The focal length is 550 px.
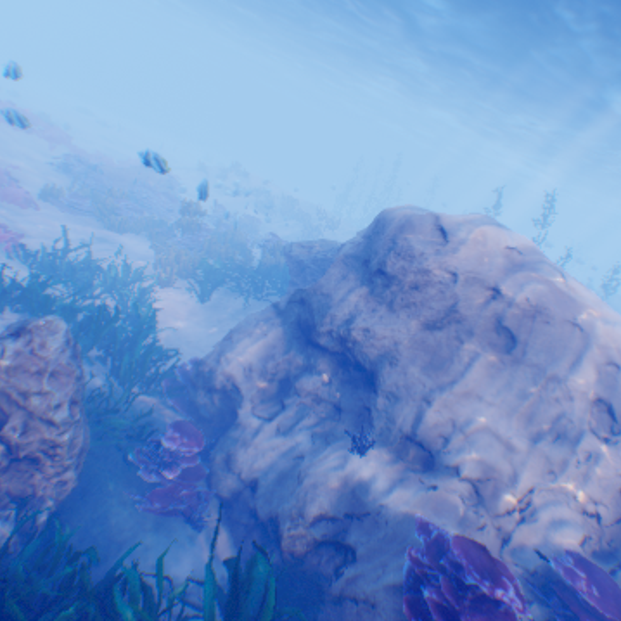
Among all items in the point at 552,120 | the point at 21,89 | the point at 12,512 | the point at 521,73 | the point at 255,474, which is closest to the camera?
the point at 12,512

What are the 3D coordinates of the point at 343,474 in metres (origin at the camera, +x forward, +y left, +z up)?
(8.44, -0.52, -2.38)

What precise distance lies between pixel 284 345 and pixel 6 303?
18.4 feet

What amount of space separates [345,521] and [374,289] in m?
3.92

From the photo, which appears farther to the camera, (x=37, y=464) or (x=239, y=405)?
(x=239, y=405)

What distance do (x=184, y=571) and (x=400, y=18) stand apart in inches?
954

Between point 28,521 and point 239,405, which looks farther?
point 239,405

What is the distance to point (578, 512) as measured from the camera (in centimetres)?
809

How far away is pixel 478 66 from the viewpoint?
1054 inches

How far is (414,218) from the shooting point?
989 cm

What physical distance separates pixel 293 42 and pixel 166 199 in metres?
23.9

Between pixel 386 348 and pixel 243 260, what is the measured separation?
1012 centimetres

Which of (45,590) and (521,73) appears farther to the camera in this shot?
(521,73)

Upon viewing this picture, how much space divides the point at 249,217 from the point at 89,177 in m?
8.21

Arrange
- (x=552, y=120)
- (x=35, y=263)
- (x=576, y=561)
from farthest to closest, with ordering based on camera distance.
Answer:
(x=552, y=120)
(x=35, y=263)
(x=576, y=561)

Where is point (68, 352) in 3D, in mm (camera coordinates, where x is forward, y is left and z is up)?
(7926, 3297, -523)

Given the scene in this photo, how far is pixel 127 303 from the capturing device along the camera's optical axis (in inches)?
607

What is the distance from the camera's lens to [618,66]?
744 inches

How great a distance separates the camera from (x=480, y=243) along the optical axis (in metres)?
9.50

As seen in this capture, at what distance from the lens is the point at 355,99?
6238cm

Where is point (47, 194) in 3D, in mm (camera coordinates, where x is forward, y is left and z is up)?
(20999, 9748, 4431)

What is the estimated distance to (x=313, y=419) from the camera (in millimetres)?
10071

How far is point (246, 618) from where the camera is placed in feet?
21.1
